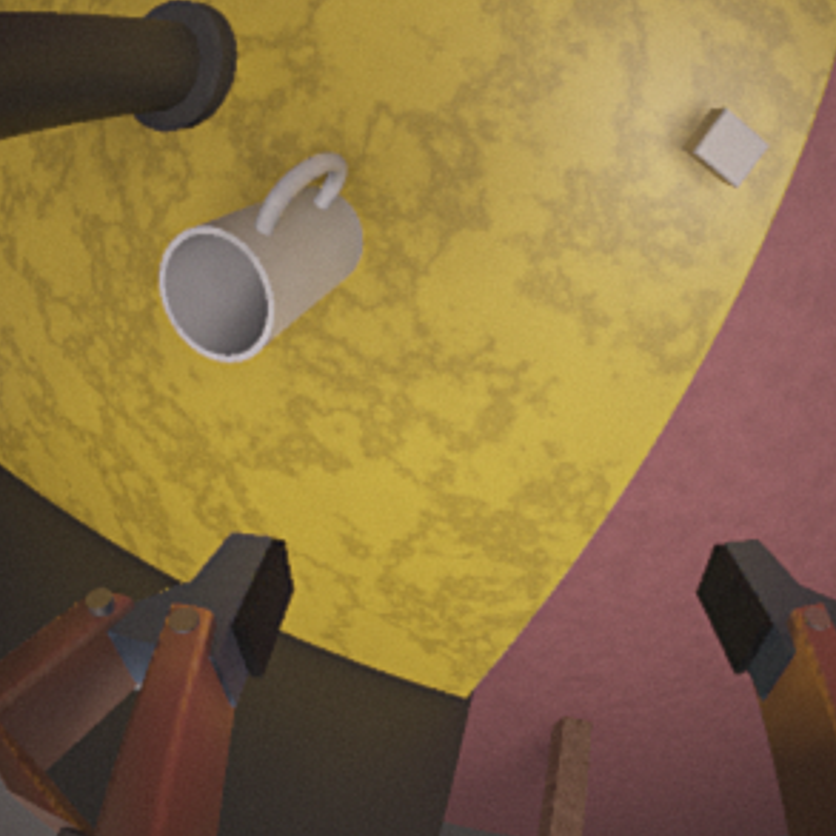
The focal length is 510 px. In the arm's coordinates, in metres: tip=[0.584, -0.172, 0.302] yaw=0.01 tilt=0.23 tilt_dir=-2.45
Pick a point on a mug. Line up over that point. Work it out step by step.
Mug: at (286, 261)
Spot straight below the gripper: (549, 245)
Offset right in the picture ≈ -0.114 m
Offset up in the picture ≈ 0.007 m, after correcting for the viewing angle (in raw pixels, the point is below the landing spot)
Picture right, in the arm's axes = (cos(yaw), sin(yaw)) = (cos(0.01), sin(0.01)) = (1.000, 0.010)
Picture up, in the arm's axes = (-sin(yaw), cos(yaw)) = (-0.010, 1.000)
Move = offset right * picture right + offset up * picture up = -0.114 * (1.000, 0.010) + 0.007 * (-0.010, 1.000) = (-0.114, 0.006) m
Goal = tip + move = (0.584, -0.172) + (-0.114, 0.006) = (0.470, -0.166) m
Length of the move = sqrt((-0.114)^2 + 0.006^2) = 0.114 m
Lined up already (within 0.02 m)? 0.114 >= 0.02, so no
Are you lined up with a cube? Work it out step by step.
Cube: at (726, 146)
Spot straight below the gripper: (549, 245)
Offset right in the picture ≈ 0.084 m
Offset up in the picture ≈ 0.070 m
Picture right, in the arm's axes = (cos(yaw), sin(yaw)) = (cos(0.01), sin(0.01)) = (1.000, 0.010)
Picture up, in the arm's axes = (-sin(yaw), cos(yaw)) = (-0.010, 1.000)
Move = offset right * picture right + offset up * picture up = 0.084 * (1.000, 0.010) + 0.070 * (-0.010, 1.000) = (0.083, 0.071) m
Goal = tip + move = (0.584, -0.172) + (0.083, 0.071) = (0.667, -0.101) m
Length of the move = sqrt(0.083^2 + 0.071^2) = 0.109 m
Lined up (within 0.02 m)? 0.109 >= 0.02, so no
